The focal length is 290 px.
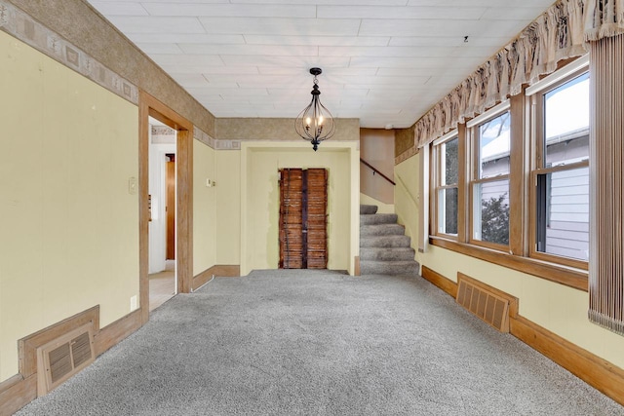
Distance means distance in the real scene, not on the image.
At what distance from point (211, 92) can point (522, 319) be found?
4.07 m

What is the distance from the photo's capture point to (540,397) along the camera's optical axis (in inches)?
67.1

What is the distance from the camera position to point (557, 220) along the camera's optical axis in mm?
2270

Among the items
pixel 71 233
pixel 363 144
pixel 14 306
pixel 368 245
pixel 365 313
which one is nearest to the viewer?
pixel 14 306

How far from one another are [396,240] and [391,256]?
0.35 metres

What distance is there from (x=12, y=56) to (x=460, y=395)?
3.17 m

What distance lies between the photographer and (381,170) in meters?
6.05

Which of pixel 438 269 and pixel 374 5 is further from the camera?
pixel 438 269

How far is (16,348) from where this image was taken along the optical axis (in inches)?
62.9

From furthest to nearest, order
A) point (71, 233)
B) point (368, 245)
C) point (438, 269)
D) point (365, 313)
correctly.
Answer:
point (368, 245) > point (438, 269) > point (365, 313) > point (71, 233)

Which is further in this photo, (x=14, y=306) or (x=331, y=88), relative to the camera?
(x=331, y=88)

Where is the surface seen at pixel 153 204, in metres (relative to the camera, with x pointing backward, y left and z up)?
(-5.11, 2.79, 0.07)

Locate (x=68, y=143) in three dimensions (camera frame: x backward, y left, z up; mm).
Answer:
(-1932, 1620, 429)

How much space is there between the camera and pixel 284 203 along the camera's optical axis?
5.23 m

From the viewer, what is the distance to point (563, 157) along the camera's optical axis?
2207 millimetres

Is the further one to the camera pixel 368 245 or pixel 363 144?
pixel 363 144

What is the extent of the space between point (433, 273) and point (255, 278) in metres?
2.70

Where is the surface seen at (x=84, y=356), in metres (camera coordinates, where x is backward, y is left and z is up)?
(-2.02, 1.59, -1.03)

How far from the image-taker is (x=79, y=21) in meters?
2.03

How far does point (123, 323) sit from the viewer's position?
8.09ft

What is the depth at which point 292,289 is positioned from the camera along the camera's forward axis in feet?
13.0

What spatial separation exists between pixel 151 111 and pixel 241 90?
1.07 metres

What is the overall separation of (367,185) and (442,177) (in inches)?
72.4
